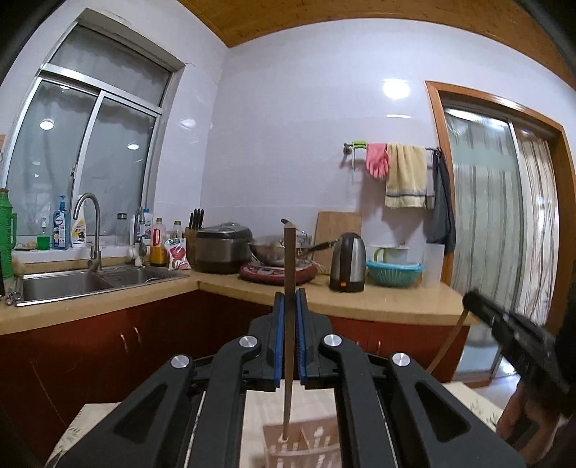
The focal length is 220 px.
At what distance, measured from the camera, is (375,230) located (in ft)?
3.850

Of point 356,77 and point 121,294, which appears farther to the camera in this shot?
point 356,77

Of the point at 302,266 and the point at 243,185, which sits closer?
the point at 302,266

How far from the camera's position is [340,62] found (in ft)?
3.921

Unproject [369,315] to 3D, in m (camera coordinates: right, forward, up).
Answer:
(0.255, 0.642, -0.234)

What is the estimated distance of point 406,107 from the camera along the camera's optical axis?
1.059 metres

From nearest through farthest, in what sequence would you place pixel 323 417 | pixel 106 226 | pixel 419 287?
pixel 323 417, pixel 419 287, pixel 106 226

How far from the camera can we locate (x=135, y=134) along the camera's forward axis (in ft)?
3.760

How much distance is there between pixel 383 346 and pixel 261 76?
6.412 feet

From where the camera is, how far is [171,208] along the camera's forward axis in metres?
1.361

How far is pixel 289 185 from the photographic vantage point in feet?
4.452

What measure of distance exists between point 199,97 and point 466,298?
199.2cm

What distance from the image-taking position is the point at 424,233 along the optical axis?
1065mm

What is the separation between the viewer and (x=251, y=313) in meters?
0.821

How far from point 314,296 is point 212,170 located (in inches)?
51.58

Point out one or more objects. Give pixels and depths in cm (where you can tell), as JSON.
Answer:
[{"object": "wooden chopstick", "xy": [288, 323]}, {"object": "pink slotted utensil holder", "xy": [305, 441]}, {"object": "kitchen counter", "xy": [378, 305], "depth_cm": 67.8}, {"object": "sink", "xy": [83, 280]}, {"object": "glass door", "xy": [492, 223]}]

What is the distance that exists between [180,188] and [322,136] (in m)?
1.044

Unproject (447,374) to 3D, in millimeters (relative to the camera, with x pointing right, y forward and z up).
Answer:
(577, 542, -485)
